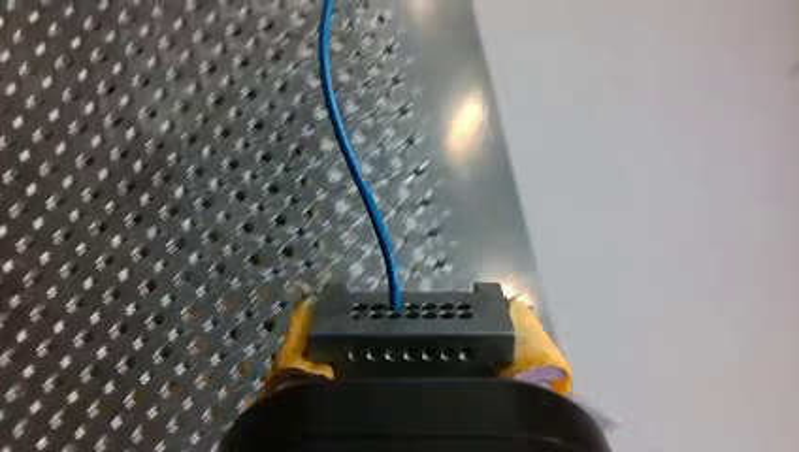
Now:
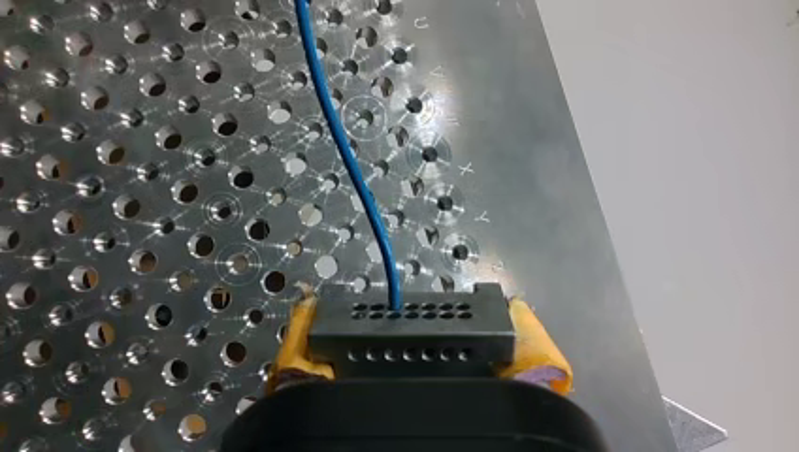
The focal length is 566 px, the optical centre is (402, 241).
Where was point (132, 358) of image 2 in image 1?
[251, 349]
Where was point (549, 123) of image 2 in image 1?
[508, 216]
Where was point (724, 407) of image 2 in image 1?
[620, 404]
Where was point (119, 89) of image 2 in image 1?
[250, 191]
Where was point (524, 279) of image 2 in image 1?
hidden
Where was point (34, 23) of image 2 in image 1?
[203, 150]
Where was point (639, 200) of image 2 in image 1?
[568, 265]
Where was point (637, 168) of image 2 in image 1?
[568, 244]
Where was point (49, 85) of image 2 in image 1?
[211, 188]
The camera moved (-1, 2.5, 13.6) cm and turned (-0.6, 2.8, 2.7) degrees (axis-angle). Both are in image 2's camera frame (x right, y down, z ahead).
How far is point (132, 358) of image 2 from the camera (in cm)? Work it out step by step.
Same point in image 1: (251, 349)
Lens distortion: small
With the camera's turn undone = (251, 349) rotated by (0.6, -2.8, -2.7) degrees = (227, 352)
Disparity in x = 227 - 132 = 95 px
Pixels from centre = 227 - 402 = -175 px
Depth = (focal length * move right - pixels from centre * move ahead) / disparity = (566 * (-1) - (-175) * 13.6) / 95 = (-566 - (-2380)) / 95 = 1814 / 95 = 19.1 cm
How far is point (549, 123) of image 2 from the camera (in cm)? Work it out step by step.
Same point in image 1: (508, 216)
Lens distortion: small
With the camera's turn undone = (508, 216) rotated by (0.6, -2.8, -2.7) degrees = (478, 206)
Disparity in y = 206 - 123 = 83 px
Pixels from centre = 206 - 241 = -35 px
Depth = (focal length * move down - pixels from centre * move ahead) / disparity = (566 * 2.5 - (-35) * 13.6) / 83 = (1415 - (-476)) / 83 = 1891 / 83 = 22.8 cm
